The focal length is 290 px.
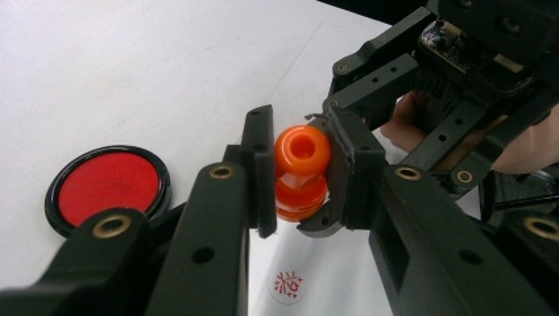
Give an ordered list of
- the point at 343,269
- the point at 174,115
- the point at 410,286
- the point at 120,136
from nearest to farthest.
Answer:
the point at 410,286 → the point at 343,269 → the point at 120,136 → the point at 174,115

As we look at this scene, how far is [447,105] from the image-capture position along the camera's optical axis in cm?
13.6

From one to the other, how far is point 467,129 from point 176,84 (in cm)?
23.1

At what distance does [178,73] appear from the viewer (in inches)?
10.71

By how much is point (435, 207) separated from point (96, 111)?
0.247 meters

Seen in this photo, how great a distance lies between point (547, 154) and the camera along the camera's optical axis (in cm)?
15.6

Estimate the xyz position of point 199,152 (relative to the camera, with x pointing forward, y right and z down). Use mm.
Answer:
(217, -60, -4)

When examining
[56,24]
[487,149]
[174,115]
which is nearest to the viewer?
[487,149]

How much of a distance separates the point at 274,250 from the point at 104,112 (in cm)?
17.2

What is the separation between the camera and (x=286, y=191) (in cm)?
10.4

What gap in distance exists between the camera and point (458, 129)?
0.116 m

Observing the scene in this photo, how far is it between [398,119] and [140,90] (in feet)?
0.693

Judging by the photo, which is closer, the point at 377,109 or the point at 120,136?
the point at 377,109

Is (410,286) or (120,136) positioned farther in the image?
(120,136)

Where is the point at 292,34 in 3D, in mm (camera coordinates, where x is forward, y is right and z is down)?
(350, 17, -151)

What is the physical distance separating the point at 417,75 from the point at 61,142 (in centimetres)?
23.3

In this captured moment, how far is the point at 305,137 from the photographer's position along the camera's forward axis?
10.2cm

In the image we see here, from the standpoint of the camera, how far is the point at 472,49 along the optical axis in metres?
0.125

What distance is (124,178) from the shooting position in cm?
18.0

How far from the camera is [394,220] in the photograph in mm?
68

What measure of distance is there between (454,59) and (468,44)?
0.011 metres

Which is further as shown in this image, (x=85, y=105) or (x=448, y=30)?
(x=85, y=105)

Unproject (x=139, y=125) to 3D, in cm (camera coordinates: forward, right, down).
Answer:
(22.3, -10.9, -2.5)
